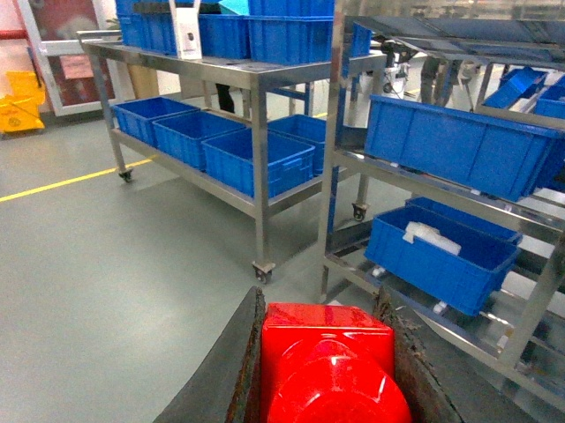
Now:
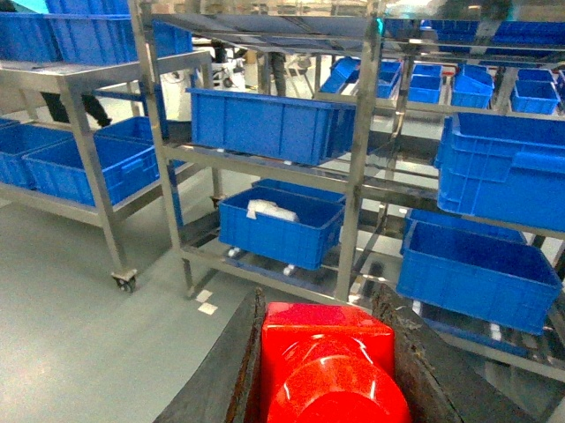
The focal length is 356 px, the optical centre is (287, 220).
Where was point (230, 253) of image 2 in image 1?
[375, 272]
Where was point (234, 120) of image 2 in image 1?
[418, 135]
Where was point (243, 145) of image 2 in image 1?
[423, 164]
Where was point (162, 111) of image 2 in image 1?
[341, 116]
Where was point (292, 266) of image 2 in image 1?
[444, 304]
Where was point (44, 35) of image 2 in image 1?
[240, 35]
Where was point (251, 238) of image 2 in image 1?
[401, 262]
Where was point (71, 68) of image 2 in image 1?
[259, 66]
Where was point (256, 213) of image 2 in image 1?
[414, 237]
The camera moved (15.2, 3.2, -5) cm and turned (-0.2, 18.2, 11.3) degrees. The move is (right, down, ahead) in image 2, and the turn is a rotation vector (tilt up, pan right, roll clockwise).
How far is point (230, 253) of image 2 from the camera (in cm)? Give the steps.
Same point in image 1: (375, 272)
Lens distortion: small
Without the rotation = (375, 272) rotated by (0.2, -18.2, -11.3) degrees = (269, 262)
Shift in x = 269 - 230 = 39 px
Pixels from centre = 269 - 287 = -18 px
Depth = (focal length * move right - pixels from centre * move ahead) / shift = (356 * 15.2 - (-18) * (-5)) / 39 = (5411.2 - 90) / 39 = 5321.2 / 39 = 136.4 cm
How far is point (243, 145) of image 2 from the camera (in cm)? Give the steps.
Same point in image 1: (423, 164)
Lens distortion: small
Without the rotation = (423, 164) rotated by (0.2, -18.2, -11.3) degrees = (292, 153)
Shift in x = 292 - 243 = 49 px
Pixels from centre = 292 - 287 = 5 px
Depth = (focal length * move right - pixels from centre * move ahead) / shift = (356 * 15.2 - 5 * (-5)) / 49 = (5411.2 - (-25)) / 49 = 5436.2 / 49 = 110.9 cm
